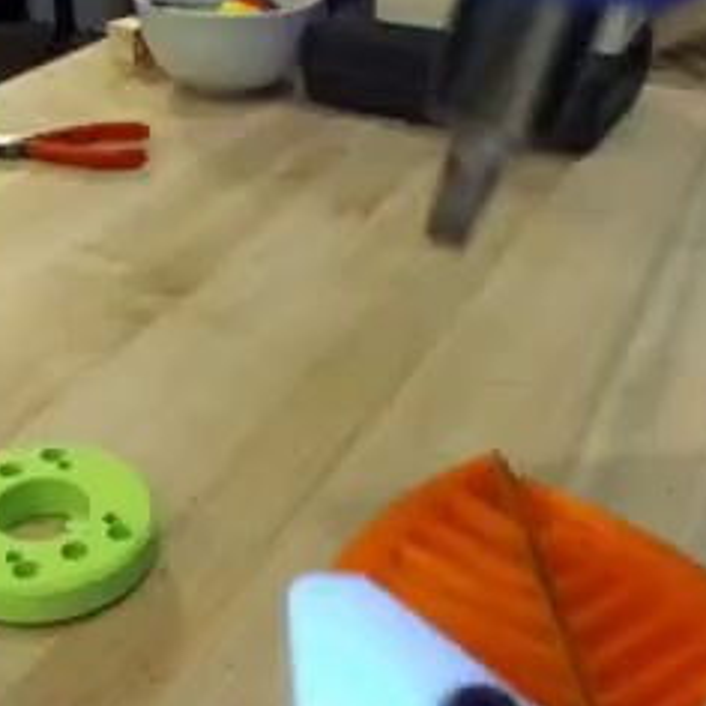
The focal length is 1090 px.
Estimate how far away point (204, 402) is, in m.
0.518
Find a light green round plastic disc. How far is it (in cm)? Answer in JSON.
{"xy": [40, 530], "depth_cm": 43.3}
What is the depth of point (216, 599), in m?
0.409
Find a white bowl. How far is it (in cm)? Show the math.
Position in the image: (222, 34)
Edge pixels: (142, 29), (303, 29)
Span in the image = 303 - 142 = 161 px
Physical span: about 12.4 cm
Distance from the camera = focal length * physical span / span in the image = 1090 * 12.4 / 161 = 84.0 cm
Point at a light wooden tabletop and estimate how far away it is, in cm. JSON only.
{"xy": [276, 288], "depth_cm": 61.2}
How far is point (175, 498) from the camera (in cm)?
45.9
